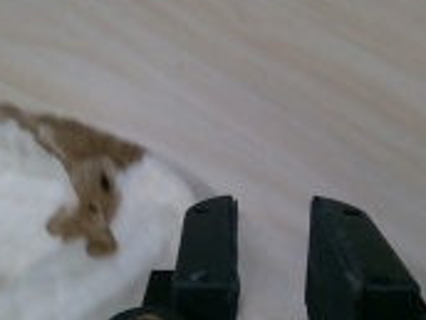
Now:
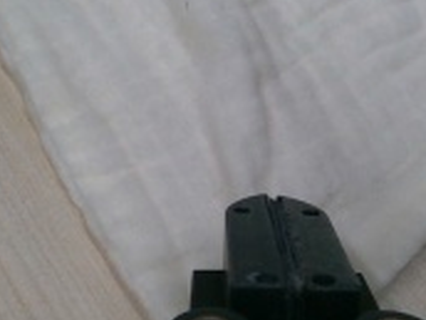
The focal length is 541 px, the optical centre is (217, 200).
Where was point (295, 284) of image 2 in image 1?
on the gripper
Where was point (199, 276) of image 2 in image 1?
on the gripper
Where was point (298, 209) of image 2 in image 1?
on the gripper
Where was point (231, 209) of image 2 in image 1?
on the gripper
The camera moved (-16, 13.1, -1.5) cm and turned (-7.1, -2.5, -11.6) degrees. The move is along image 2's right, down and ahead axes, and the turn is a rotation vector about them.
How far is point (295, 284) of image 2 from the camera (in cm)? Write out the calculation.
Match in image 1: it moves with the camera, so can't triangulate
Depth by eye ≈ 7.5 cm
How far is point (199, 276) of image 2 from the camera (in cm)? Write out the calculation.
Match in image 1: it moves with the camera, so can't triangulate
Depth by eye ≈ 8.4 cm
